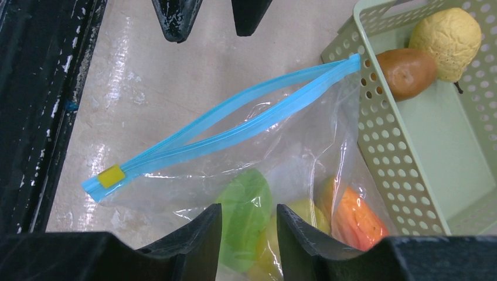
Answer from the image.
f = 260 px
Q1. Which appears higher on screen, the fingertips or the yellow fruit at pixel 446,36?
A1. The yellow fruit at pixel 446,36.

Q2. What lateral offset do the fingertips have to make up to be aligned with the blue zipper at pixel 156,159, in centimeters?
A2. Left: 6.4 centimeters.

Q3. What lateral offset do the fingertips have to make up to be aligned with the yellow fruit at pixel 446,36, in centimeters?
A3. Right: 23.2 centimeters.

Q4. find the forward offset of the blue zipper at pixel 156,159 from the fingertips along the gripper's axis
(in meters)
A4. 0.039 meters.

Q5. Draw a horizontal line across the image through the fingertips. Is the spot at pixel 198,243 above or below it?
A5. Below.

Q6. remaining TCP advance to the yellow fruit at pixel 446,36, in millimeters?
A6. 216 millimeters.

